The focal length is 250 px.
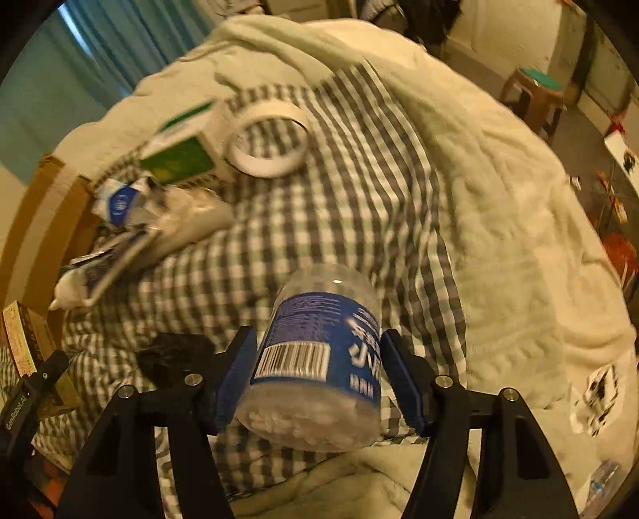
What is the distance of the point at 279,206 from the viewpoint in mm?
207

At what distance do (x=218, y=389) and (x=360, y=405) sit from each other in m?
0.049

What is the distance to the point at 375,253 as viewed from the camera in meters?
0.189

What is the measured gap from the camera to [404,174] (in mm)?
215

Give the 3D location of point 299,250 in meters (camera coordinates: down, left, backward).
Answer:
(-0.012, 0.015, -0.185)

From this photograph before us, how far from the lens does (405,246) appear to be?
0.188 metres

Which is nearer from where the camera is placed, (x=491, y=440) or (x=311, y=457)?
(x=491, y=440)

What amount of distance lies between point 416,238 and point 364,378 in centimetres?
13.3

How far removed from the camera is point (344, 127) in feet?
0.811

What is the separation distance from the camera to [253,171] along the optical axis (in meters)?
0.219

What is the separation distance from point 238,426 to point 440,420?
0.478 feet

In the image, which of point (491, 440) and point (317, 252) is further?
point (317, 252)

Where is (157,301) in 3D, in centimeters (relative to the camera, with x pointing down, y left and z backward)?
(3.1, 14.5, -18.4)

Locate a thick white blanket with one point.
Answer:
[499, 208]

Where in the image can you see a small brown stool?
(535, 93)

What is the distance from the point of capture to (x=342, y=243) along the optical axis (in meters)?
0.186

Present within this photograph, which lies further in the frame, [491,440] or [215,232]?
[215,232]

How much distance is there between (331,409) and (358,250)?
12.9 cm

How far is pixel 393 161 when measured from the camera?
0.224m
